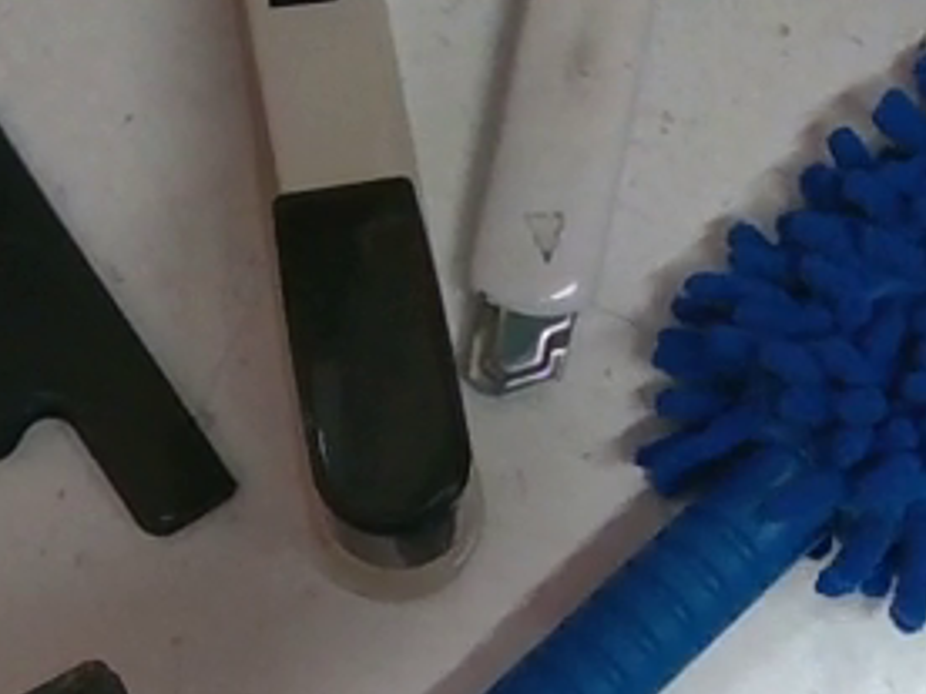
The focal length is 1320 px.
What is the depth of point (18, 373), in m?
0.262
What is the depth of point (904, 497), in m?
0.267
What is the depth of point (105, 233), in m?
0.279
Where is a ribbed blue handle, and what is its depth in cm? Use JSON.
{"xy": [719, 558], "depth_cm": 26.3}
